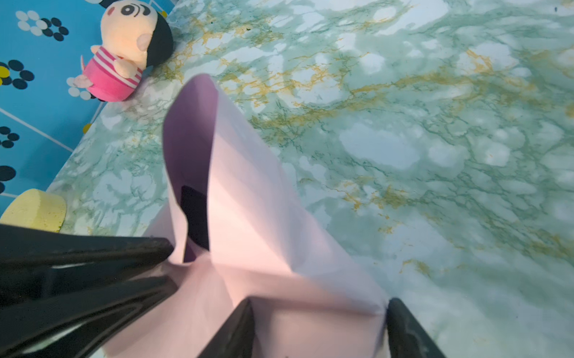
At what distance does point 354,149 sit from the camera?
0.825 ft

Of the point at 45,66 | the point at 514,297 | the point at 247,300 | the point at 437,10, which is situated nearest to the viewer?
the point at 247,300

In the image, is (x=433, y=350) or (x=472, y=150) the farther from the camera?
(x=472, y=150)

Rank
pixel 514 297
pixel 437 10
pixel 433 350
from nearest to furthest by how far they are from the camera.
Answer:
pixel 433 350 < pixel 514 297 < pixel 437 10

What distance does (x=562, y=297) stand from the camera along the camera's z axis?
144 mm

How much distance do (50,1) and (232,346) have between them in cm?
69.6

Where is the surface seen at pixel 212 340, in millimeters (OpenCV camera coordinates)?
(-21, 45, 75)

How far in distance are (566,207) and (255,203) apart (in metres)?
0.233

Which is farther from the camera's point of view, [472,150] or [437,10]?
[437,10]

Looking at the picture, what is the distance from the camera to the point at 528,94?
0.640 ft

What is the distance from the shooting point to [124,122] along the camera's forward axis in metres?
0.475

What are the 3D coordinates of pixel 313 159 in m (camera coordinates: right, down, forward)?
(0.032, -0.021, 0.268)

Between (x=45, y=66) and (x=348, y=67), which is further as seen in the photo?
(x=45, y=66)

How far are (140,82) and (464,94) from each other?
21.77 inches

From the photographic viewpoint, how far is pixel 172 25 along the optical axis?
54.9 centimetres

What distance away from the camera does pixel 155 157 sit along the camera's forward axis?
15.56 inches

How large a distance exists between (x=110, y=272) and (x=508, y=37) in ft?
1.213

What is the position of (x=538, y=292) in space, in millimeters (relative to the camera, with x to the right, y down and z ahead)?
(177, 75, 150)

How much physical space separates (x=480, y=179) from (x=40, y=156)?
738mm

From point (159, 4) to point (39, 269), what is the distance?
690 mm

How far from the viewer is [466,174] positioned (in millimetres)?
195

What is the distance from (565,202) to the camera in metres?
0.159

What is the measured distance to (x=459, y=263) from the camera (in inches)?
6.96
